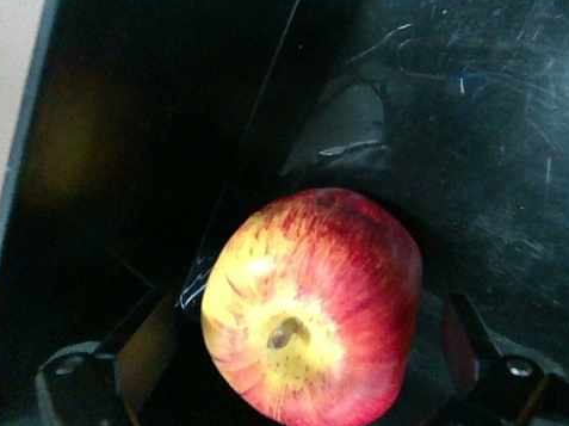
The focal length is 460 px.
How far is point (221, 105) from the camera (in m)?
0.165
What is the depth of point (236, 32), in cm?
15.1
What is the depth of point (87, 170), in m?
0.120
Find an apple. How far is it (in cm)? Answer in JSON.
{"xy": [311, 297], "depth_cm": 12.5}
